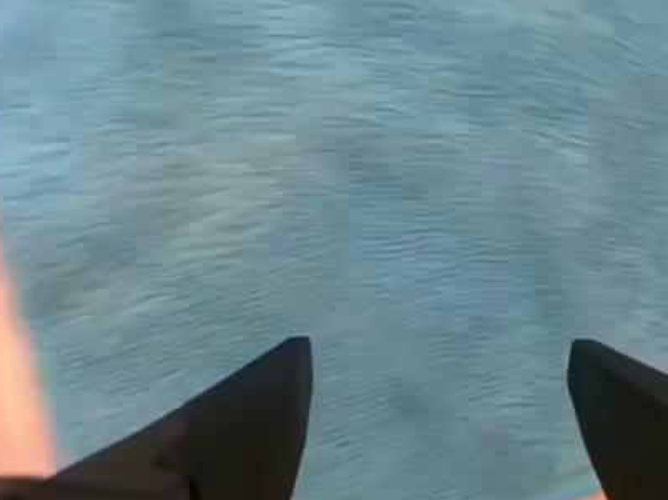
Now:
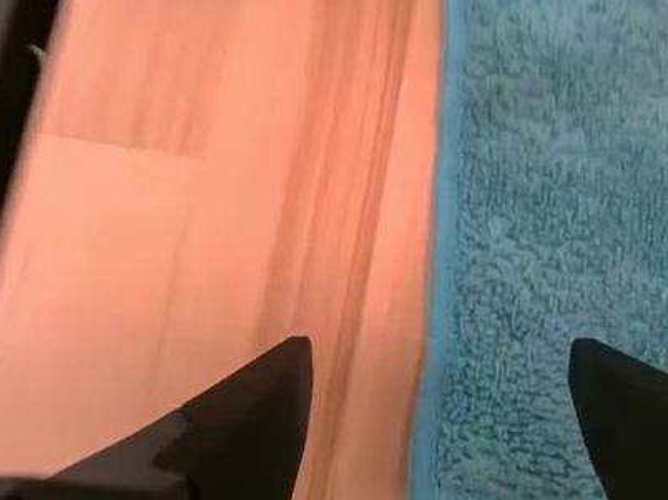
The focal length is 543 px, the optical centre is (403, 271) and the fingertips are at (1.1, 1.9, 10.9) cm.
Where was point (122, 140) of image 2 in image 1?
out of view
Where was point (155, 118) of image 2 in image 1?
out of view
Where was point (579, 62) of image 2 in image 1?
[109, 228]
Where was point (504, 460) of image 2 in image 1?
out of view
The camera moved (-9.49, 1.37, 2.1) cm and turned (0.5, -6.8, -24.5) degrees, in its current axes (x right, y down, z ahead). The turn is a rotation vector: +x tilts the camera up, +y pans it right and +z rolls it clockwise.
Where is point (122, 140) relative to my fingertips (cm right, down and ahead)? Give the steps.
Same point in image 1: out of view, so can't triangulate
Estimated depth ~ 13.6 cm
Right of the camera = (x - centre x) * depth / focal length = (122 - 403) * 13.6 / 543 = -7.0 cm
Down from the camera = (y - centre y) * depth / focal length = (140 - 271) * 13.6 / 543 = -3.3 cm
Offset = (right, down, depth) - fingertips = (-7.0, -3.3, 13.6) - (1.1, 1.9, 10.9) = (-8.1, -5.2, 2.7) cm
Would the fingertips close on that exact spot? no
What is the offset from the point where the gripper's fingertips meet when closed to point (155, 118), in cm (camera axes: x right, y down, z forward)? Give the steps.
Same point in image 1: out of view, so can't triangulate
Estimated depth ~ 13.6 cm
Right of the camera = (x - centre x) * depth / focal length = (155 - 403) * 13.6 / 543 = -6.2 cm
Down from the camera = (y - centre y) * depth / focal length = (118 - 271) * 13.6 / 543 = -3.8 cm
Offset = (right, down, depth) - fingertips = (-6.2, -3.8, 13.6) - (1.1, 1.9, 10.9) = (-7.3, -5.7, 2.7) cm
Would the fingertips close on that exact spot? no
